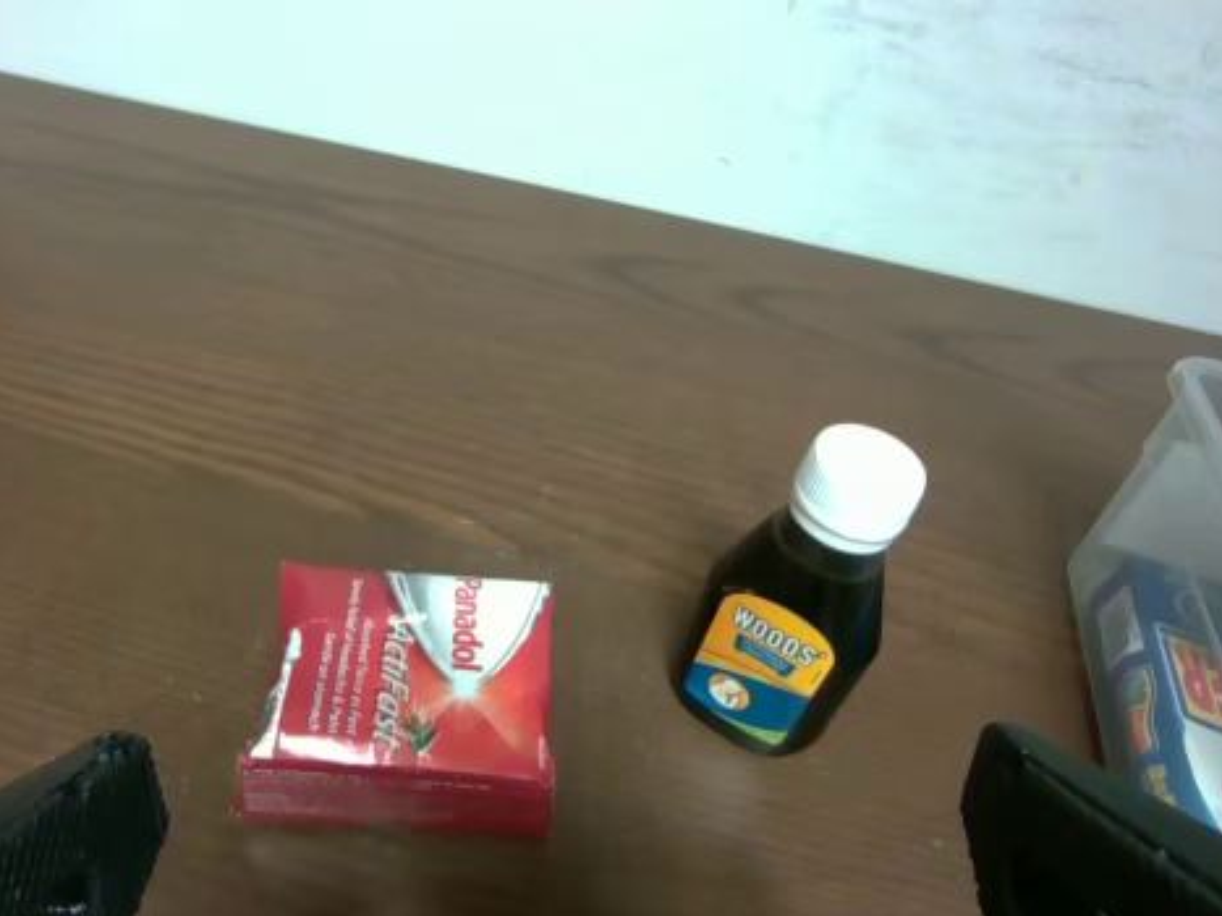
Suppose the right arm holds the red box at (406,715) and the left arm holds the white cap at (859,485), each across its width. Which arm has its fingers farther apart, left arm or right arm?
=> Right arm
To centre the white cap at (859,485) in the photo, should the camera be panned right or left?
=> Right
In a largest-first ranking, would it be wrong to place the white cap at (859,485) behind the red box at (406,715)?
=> No
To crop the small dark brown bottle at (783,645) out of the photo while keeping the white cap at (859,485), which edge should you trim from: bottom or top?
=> Bottom
